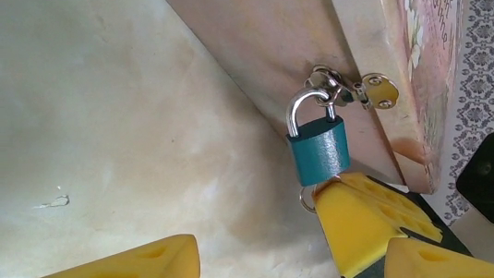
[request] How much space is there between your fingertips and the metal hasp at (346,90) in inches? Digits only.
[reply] 2.9
